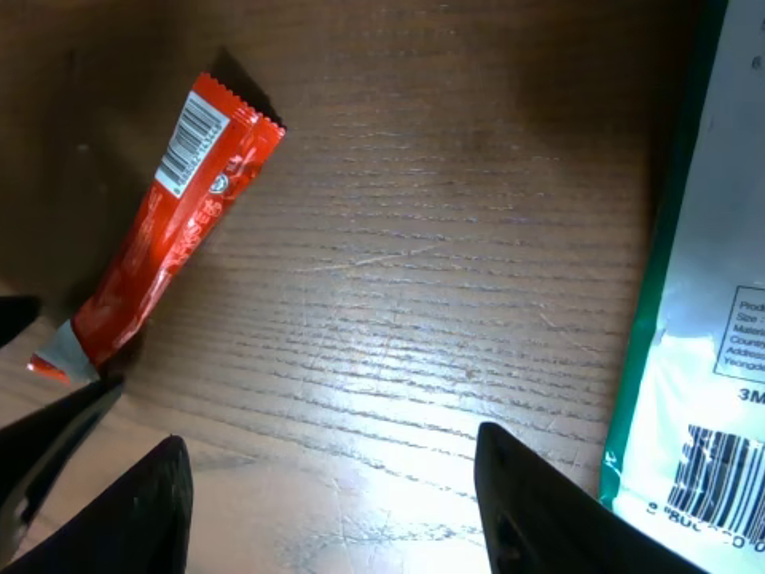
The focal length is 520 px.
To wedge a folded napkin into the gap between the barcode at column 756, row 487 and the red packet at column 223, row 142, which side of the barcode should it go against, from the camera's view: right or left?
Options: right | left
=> left
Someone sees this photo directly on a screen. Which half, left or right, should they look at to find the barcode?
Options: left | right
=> right
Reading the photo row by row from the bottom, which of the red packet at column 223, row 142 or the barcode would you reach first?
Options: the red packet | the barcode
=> the barcode
